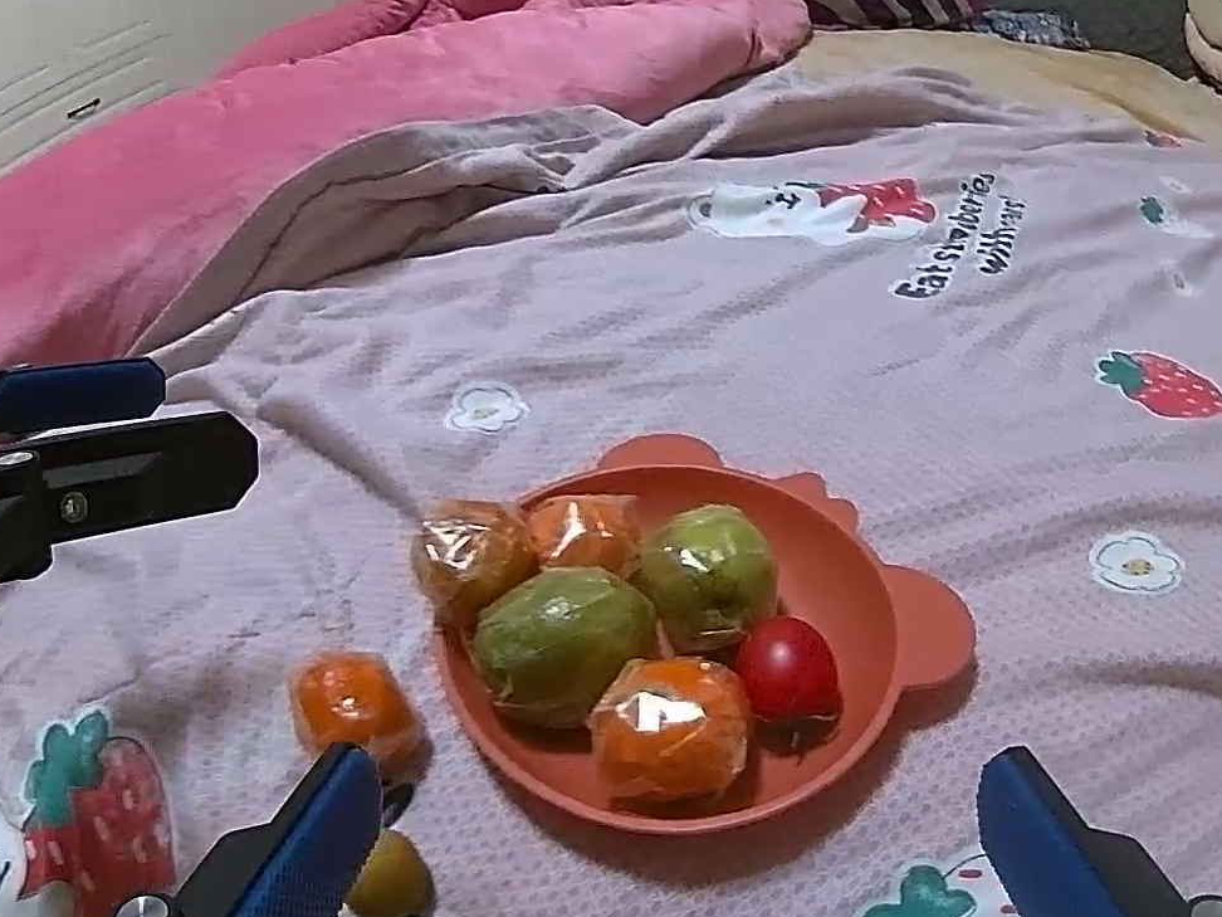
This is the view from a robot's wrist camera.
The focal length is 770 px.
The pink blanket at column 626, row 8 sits 70.7 centimetres from the camera.
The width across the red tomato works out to 2.7 centimetres.
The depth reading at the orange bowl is 21.6 centimetres.
